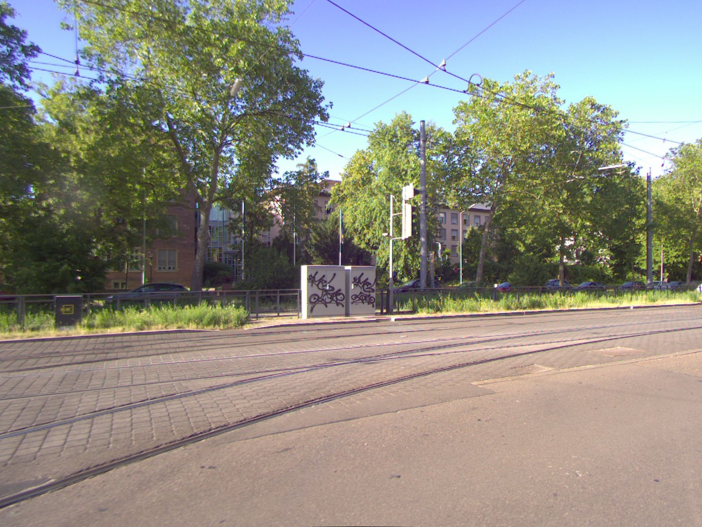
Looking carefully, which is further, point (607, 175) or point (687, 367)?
point (607, 175)

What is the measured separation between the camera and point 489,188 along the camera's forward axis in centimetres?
3231

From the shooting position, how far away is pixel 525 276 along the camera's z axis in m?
31.1

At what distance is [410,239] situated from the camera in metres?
49.5

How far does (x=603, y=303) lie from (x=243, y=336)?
16.4m

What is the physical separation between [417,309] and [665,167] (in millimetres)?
46250

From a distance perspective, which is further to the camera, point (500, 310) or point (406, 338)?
point (500, 310)

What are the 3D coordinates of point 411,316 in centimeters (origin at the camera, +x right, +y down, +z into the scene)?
(202, 169, 1433)

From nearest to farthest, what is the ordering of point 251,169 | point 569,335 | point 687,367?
point 687,367, point 569,335, point 251,169

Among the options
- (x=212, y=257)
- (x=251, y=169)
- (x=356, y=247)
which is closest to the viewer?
(x=251, y=169)

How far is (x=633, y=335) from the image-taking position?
9821 mm

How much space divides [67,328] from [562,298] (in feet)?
61.9

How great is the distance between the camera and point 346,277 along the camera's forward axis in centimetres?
1498

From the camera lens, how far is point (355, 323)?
1270 cm

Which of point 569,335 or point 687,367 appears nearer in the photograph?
point 687,367

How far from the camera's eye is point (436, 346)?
8.48m

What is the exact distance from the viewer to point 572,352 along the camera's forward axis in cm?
776

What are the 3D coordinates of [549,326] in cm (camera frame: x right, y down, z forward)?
(544, 167, 1167)

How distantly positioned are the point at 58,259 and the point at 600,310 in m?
22.2

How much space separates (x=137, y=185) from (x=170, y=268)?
30.9 metres

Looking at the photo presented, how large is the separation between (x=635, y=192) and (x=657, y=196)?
7.20m

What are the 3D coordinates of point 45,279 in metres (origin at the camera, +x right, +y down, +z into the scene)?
(-12.78, 0.66, 18.47)

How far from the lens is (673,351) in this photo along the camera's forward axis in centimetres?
811
